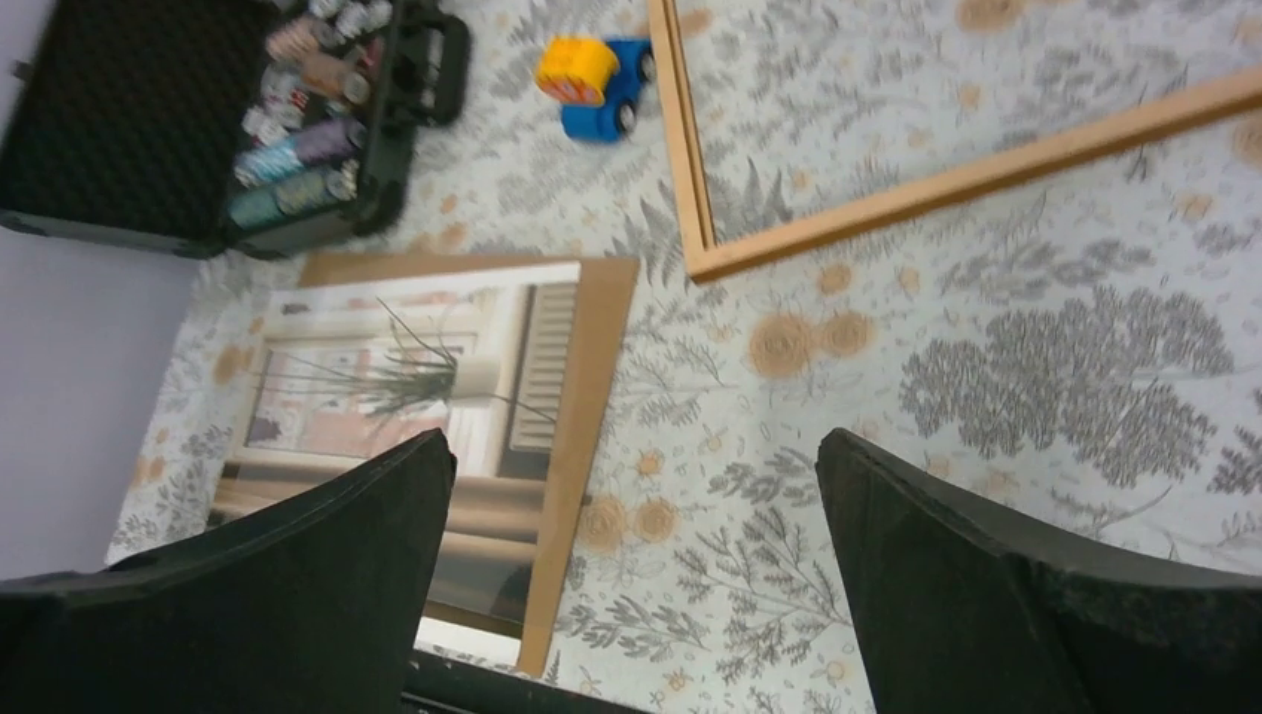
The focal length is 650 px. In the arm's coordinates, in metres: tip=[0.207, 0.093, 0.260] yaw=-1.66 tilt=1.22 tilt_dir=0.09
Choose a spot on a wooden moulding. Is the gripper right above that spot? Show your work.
Wooden moulding: pixel (1207, 103)
Where the gripper would land: (843, 515)
Error right in the image ≈ 0.210 m
Error up in the image ≈ 0.204 m
Image right, in the arm's axes = (cos(yaw), sin(yaw)) = (cos(-1.66), sin(-1.66)) = (-0.089, -0.996)
Image up, in the arm's axes = (-sin(yaw), cos(yaw)) = (0.996, -0.089)
Move = error right · image right + error up · image up = 0.210 · (-0.089, -0.996) + 0.204 · (0.996, -0.089) = (0.184, -0.227) m
New position = tip + move = (0.207, 0.093) + (0.184, -0.227) = (0.391, -0.134) m
Length of the move = √(0.184² + (-0.227)²) = 0.292 m
Lined up (within 0.02 m)? 0.292 ≥ 0.02, so no
